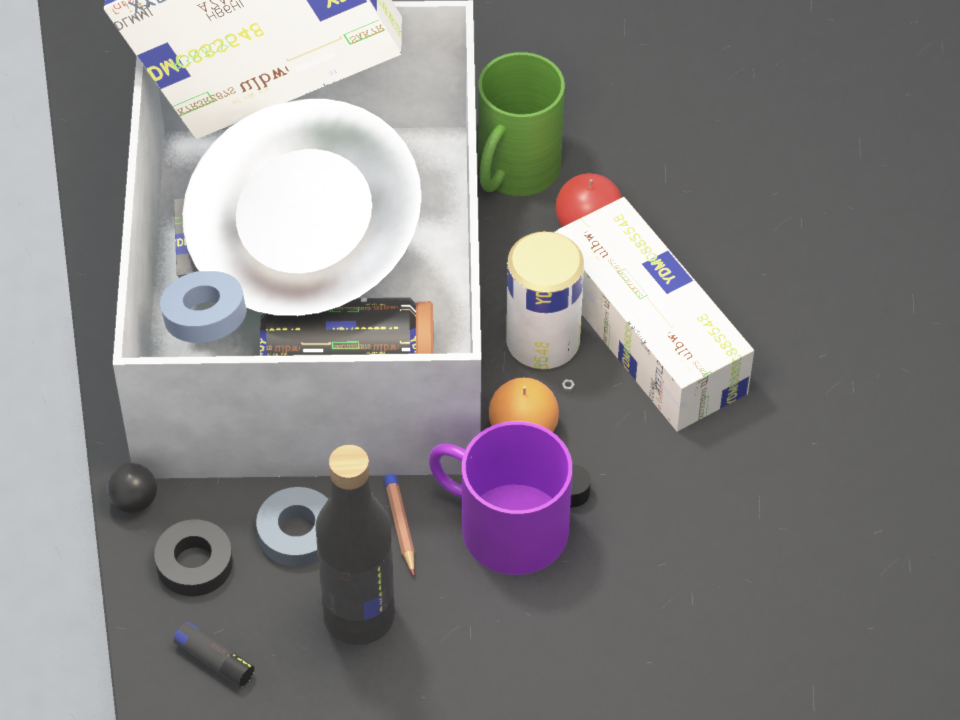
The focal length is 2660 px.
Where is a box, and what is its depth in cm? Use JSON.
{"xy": [658, 317], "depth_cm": 232.9}
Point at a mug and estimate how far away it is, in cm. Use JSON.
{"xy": [520, 124], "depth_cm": 241.3}
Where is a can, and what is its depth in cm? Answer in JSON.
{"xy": [544, 300], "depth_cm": 229.2}
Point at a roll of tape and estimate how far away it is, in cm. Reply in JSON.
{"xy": [204, 320], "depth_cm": 223.1}
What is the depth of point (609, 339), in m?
2.382
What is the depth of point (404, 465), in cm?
230.1
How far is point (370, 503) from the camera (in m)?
2.084
